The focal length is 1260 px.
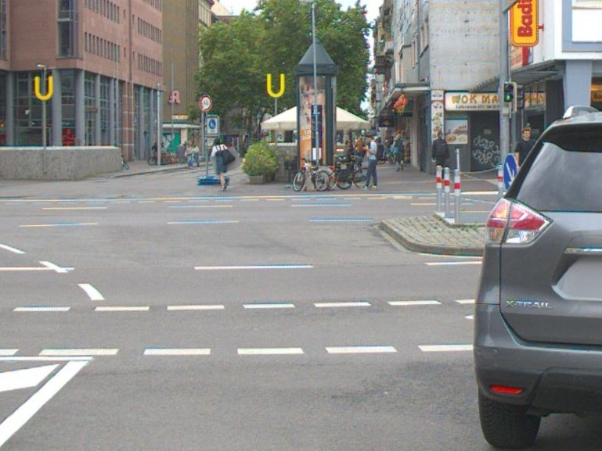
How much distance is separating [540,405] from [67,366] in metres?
4.35

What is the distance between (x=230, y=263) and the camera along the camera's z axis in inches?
675

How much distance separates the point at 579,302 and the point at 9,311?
7704mm

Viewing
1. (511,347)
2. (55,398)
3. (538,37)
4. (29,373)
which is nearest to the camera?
(511,347)

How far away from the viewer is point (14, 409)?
302 inches

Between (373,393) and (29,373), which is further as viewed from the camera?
(29,373)

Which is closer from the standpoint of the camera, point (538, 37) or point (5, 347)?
point (5, 347)

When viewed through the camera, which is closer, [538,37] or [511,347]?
[511,347]

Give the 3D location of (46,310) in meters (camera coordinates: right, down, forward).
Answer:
(-2.30, 0.73, 11.96)

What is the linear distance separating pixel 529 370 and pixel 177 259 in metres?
12.4

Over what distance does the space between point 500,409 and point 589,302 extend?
2.04 feet

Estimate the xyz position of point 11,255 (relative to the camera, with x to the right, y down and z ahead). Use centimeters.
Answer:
(-400, 39, 1824)

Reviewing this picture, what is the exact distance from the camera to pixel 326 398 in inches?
307

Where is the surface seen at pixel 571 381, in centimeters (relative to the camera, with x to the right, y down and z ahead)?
(116, 64, 536)

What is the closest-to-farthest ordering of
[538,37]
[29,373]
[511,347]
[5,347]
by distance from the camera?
[511,347] < [29,373] < [5,347] < [538,37]

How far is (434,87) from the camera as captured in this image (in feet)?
171

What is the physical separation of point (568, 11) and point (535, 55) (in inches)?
180

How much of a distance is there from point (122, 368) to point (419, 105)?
48.7m

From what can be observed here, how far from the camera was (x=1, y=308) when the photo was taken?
12.2 metres

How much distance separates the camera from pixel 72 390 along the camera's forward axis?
8.11 m

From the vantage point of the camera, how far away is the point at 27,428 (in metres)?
7.14

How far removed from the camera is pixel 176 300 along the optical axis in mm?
12912

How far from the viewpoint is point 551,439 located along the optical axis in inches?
258
